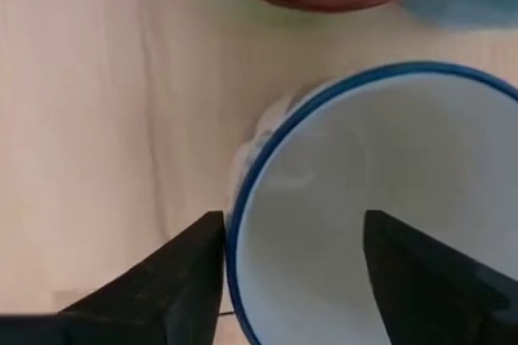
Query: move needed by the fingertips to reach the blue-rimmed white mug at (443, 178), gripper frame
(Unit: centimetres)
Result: right by 4.7, up by 0.3, forward by 2.4
